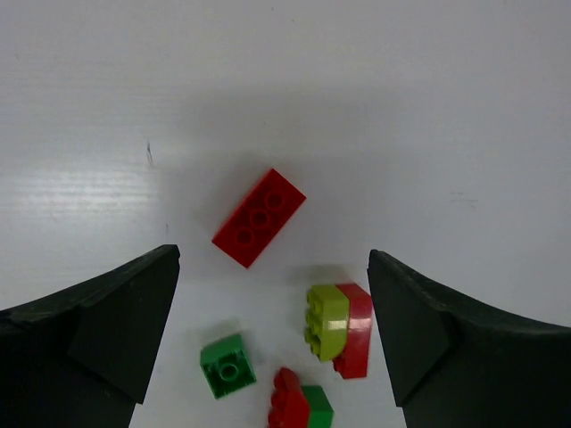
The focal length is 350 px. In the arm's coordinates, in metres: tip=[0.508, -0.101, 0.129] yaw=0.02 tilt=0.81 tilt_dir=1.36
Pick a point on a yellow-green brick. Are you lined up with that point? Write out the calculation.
Yellow-green brick: pixel (327, 312)
Where the gripper would land if lowered straight down: (245, 228)
Gap right in the image ~ 0.056 m
Gap up in the image ~ -0.059 m
Image right, in the arm's axes = (cos(yaw), sin(yaw)) = (cos(0.02), sin(0.02)) = (1.000, 0.020)
Image up, in the arm's axes = (-sin(yaw), cos(yaw)) = (-0.020, 1.000)
Move = gap right * image right + gap up * image up = 0.056 * (1.000, 0.020) + (-0.059) * (-0.020, 1.000) = (0.057, -0.058) m
Goal = tip + move = (0.508, -0.101) + (0.057, -0.058) = (0.565, -0.159) m
Length of the move = sqrt(0.057**2 + (-0.058)**2) = 0.081 m
Lined up (within 0.02 m)? 0.081 >= 0.02, so no
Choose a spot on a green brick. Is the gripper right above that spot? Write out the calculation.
Green brick: pixel (225, 363)
Where the gripper would land if lowered straight down: (245, 228)
Gap right in the image ~ -0.015 m
Gap up in the image ~ -0.095 m
Image right, in the arm's axes = (cos(yaw), sin(yaw)) = (cos(0.02), sin(0.02)) = (1.000, 0.020)
Image up, in the arm's axes = (-sin(yaw), cos(yaw)) = (-0.020, 1.000)
Move = gap right * image right + gap up * image up = -0.015 * (1.000, 0.020) + (-0.095) * (-0.020, 1.000) = (-0.013, -0.095) m
Goal = tip + move = (0.508, -0.101) + (-0.013, -0.095) = (0.495, -0.196) m
Length of the move = sqrt((-0.013)**2 + (-0.095)**2) = 0.096 m
Lined up (within 0.02 m)? 0.096 >= 0.02, so no
